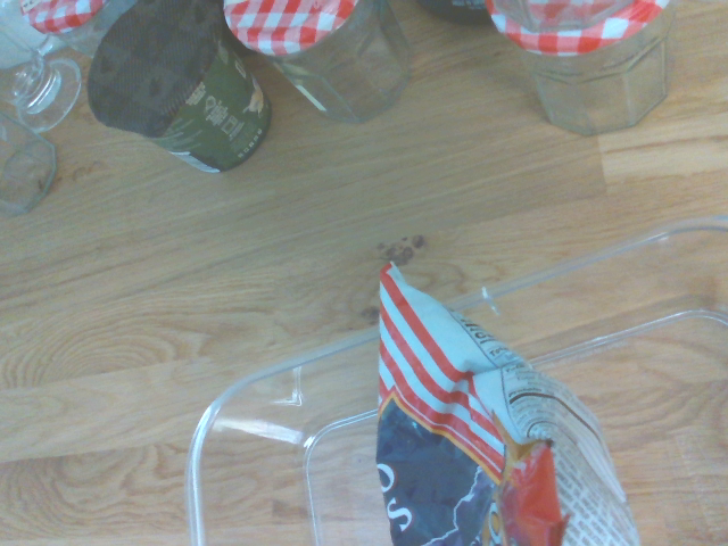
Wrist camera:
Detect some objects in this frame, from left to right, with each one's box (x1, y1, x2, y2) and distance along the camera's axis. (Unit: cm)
- clear drinking glass: [0, 113, 56, 215]; 51.4 cm
- clear drinking glass: [0, 0, 82, 132]; 55.7 cm
- glass jar: [24, 0, 138, 57]; 45.0 cm
- clear plastic container: [188, 216, 728, 546]; 32.8 cm
- clear drinking glass: [268, 0, 410, 122]; 38.8 cm
- clear plastic container: [522, 2, 675, 135]; 32.2 cm

